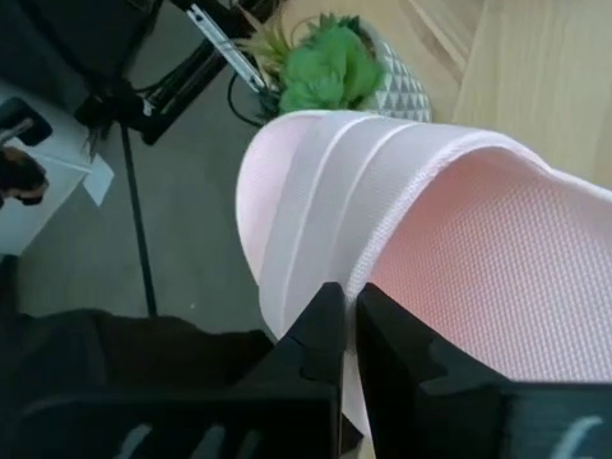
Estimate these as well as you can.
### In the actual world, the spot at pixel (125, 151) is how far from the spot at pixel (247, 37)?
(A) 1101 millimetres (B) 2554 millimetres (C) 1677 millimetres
B

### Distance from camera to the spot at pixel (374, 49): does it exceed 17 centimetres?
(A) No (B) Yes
B

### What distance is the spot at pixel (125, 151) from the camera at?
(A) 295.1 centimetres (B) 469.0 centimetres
A

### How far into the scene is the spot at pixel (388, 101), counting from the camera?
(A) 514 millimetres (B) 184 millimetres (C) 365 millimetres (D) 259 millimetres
C

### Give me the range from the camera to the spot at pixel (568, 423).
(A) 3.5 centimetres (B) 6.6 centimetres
A

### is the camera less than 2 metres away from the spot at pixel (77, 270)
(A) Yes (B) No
B

